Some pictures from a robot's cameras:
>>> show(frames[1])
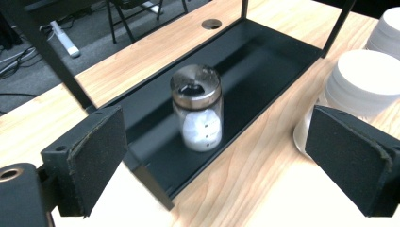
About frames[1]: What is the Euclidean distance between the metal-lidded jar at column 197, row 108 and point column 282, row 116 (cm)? About 17 cm apart.
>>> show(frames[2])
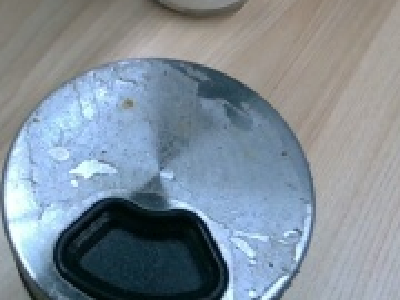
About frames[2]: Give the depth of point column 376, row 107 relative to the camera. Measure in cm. About 23 cm from the camera.
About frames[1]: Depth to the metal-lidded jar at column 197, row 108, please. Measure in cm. That's 21 cm.
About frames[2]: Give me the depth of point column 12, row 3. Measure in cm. Around 24 cm.
